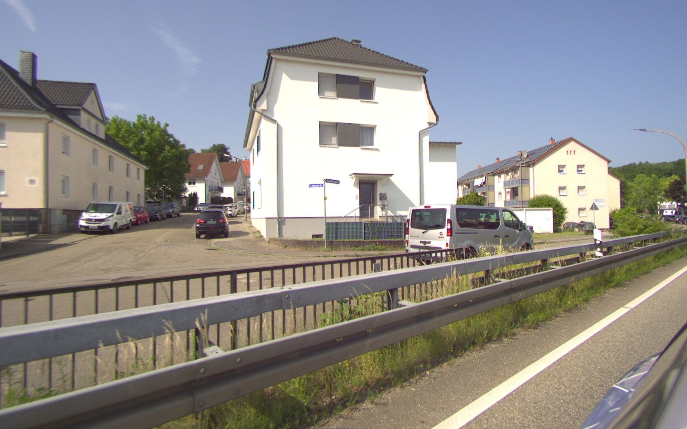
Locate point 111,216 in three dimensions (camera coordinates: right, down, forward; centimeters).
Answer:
(-1439, 35, 2247)

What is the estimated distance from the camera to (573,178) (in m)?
44.1

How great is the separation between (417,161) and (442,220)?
12.9m

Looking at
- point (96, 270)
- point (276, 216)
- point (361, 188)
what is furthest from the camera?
point (361, 188)

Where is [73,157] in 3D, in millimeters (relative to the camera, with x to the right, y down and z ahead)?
(-18674, -3583, 24967)

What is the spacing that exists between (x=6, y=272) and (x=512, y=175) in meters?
53.0

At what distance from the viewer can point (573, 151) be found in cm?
4432

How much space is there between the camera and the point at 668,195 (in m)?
79.9

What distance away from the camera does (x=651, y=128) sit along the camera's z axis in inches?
832

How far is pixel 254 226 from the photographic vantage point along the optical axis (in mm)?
27643

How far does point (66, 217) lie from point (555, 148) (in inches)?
1980

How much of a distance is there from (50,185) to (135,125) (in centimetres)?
3365

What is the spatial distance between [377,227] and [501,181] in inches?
1698

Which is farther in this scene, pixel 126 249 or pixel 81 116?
pixel 81 116

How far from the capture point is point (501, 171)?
53.7 metres

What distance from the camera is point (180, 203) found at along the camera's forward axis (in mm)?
54256

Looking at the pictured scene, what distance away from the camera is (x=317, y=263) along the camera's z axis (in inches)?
488

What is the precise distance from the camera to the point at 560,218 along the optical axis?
37370 mm

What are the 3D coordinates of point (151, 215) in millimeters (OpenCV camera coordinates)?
(-17564, 409, 33269)

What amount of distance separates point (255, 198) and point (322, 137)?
7.68m

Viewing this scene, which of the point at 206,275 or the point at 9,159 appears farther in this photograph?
the point at 9,159

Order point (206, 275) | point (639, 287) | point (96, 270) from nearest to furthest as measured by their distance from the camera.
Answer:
1. point (639, 287)
2. point (206, 275)
3. point (96, 270)

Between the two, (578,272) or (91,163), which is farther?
(91,163)
